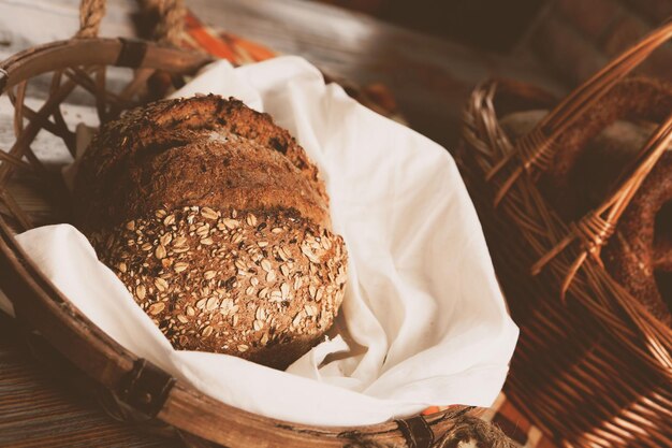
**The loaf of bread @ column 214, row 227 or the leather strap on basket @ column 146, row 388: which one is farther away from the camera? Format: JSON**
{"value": "loaf of bread"}

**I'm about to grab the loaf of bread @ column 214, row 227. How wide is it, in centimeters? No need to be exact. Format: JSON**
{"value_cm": 15}

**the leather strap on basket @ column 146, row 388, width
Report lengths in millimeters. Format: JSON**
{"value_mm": 26}

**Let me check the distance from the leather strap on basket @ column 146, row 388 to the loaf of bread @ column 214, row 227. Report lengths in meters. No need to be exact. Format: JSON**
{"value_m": 0.14}

